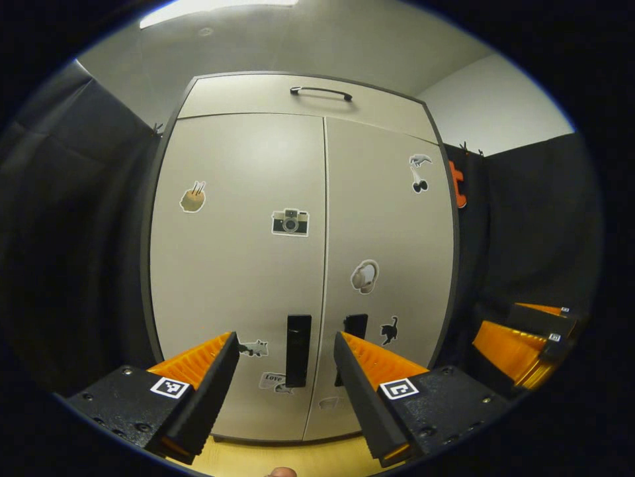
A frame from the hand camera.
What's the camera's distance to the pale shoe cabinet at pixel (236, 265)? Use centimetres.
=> 25.7
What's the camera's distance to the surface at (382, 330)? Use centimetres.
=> 29.3
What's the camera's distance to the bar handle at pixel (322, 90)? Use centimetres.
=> 29.6
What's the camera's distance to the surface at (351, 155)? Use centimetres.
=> 29.9
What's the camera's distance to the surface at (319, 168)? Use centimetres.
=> 28.7
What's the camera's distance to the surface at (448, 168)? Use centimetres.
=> 34.6
